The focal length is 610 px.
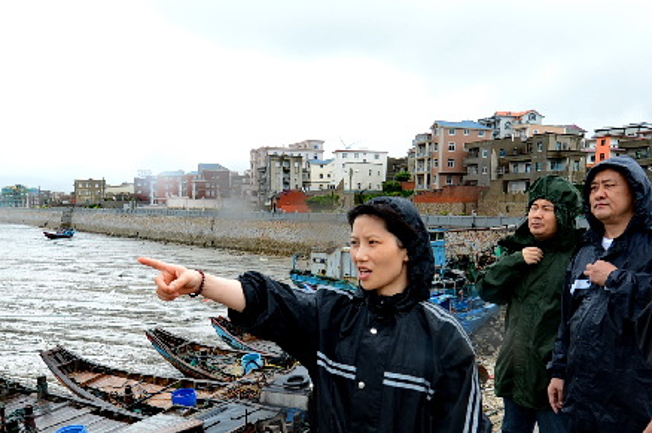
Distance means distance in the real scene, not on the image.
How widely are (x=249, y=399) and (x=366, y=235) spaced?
6638 mm

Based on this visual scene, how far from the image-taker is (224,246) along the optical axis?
184ft

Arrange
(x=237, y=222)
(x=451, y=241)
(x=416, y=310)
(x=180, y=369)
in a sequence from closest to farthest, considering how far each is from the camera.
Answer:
(x=416, y=310)
(x=180, y=369)
(x=451, y=241)
(x=237, y=222)

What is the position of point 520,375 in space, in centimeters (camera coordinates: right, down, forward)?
(143, 119, 435)

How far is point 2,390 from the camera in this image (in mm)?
10789

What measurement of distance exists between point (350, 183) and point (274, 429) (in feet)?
245

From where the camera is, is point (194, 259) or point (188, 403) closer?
point (188, 403)

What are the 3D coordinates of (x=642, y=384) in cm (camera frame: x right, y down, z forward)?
(168, 90, 313)

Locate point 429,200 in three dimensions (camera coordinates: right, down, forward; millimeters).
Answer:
(8832, -1093, 52808)

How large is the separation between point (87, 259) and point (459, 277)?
1449 inches

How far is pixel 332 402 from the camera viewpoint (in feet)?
8.19

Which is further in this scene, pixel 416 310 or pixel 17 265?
pixel 17 265

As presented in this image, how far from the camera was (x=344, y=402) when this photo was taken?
2468 mm

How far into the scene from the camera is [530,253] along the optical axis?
4.28 metres

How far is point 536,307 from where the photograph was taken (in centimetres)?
433

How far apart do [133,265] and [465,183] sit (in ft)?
117

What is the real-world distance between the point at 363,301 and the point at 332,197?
6181 centimetres

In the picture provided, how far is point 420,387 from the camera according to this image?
2.31 meters

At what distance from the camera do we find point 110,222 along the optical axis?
79.8m

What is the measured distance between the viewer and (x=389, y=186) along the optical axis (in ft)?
213

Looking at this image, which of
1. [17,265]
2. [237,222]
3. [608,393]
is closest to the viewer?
[608,393]

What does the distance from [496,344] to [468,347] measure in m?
15.5

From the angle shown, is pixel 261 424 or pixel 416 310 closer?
pixel 416 310
